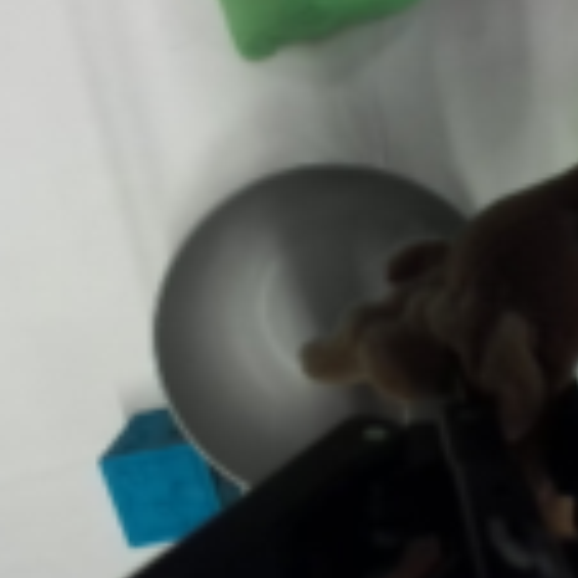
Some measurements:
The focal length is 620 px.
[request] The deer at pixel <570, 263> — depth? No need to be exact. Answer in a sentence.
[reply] The z-distance from the camera to the deer at pixel <570, 263> is 121 mm.
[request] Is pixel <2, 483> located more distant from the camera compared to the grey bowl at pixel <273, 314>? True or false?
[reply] True
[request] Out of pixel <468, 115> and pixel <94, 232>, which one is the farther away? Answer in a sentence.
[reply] Of pixel <468, 115> and pixel <94, 232>, the camera is farther from pixel <94, 232>.
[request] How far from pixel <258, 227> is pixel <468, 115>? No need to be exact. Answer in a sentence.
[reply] The actual distance between pixel <468, 115> and pixel <258, 227> is close to 125 mm.
